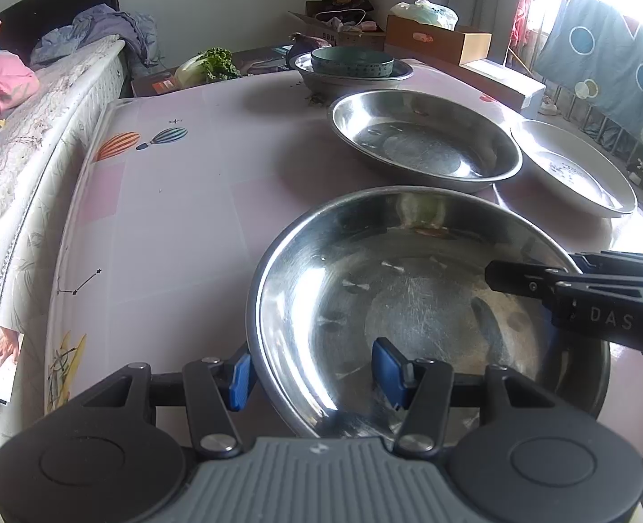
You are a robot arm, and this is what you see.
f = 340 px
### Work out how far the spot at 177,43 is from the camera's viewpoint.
141.0 cm.

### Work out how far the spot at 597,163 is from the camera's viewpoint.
32.4 cm.

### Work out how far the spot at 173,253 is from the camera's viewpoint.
22.5 cm.

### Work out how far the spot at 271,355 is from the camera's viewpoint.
13.4 cm.

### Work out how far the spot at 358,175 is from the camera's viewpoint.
29.1 cm.

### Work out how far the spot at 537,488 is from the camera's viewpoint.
4.0 cm.

